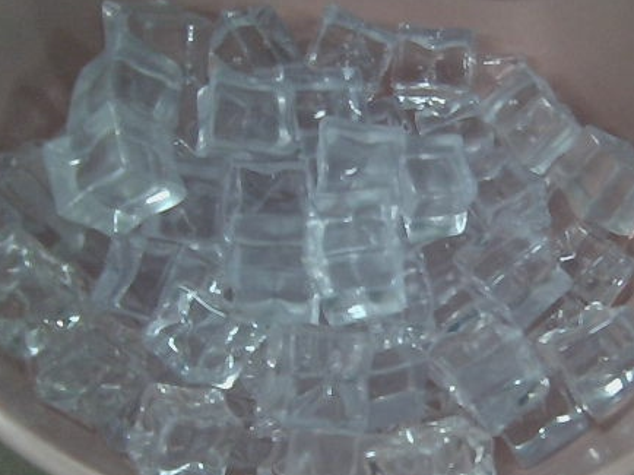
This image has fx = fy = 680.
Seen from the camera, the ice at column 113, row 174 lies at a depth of 16.3 cm.
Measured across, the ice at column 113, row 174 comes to 3.2 cm.
